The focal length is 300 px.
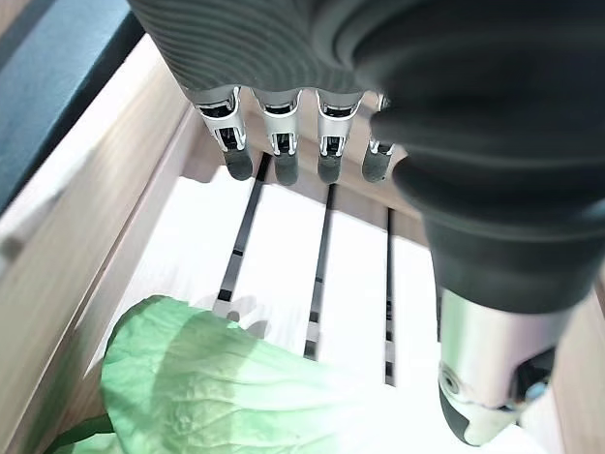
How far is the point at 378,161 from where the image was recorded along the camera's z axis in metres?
0.16

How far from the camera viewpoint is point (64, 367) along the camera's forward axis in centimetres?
14.4

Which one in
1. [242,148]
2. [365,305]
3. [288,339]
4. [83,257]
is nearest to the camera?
[83,257]

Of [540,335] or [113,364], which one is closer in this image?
[540,335]

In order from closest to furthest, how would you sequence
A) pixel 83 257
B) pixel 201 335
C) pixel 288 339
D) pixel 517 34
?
pixel 517 34 → pixel 83 257 → pixel 201 335 → pixel 288 339

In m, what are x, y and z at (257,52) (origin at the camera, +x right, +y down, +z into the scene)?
(-0.010, -0.041, 0.075)

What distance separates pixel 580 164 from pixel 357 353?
247 mm

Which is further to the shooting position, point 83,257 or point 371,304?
point 371,304

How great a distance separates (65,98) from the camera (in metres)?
0.11

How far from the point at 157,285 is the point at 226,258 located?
2.09 inches

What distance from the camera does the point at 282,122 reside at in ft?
0.49

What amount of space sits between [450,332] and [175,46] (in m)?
0.10

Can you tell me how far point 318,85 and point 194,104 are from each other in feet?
0.17

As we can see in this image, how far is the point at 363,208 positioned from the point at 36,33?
285 millimetres

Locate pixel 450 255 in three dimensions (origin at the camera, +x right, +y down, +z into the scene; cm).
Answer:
(3.1, 0.6, 6.2)

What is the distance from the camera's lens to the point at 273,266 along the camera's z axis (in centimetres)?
26.2

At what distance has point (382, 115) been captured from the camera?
0.207 feet

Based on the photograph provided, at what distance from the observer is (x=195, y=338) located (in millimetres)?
186

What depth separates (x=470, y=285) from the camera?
62mm

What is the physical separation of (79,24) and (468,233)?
153 mm

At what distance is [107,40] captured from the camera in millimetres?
126

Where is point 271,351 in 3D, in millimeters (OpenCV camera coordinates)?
(-23, 92, 217)

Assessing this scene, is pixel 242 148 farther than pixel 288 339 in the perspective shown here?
No
